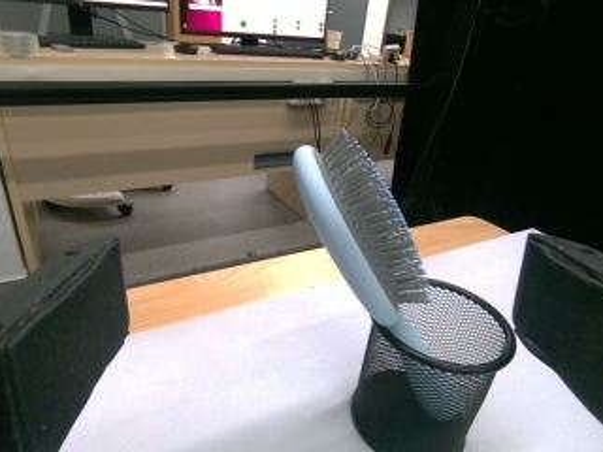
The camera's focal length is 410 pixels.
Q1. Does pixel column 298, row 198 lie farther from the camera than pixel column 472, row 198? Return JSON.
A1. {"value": true}

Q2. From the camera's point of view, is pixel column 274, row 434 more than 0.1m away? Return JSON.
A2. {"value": true}

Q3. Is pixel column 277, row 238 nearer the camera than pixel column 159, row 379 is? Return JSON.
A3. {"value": false}

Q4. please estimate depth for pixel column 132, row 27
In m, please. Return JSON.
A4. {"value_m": 1.59}

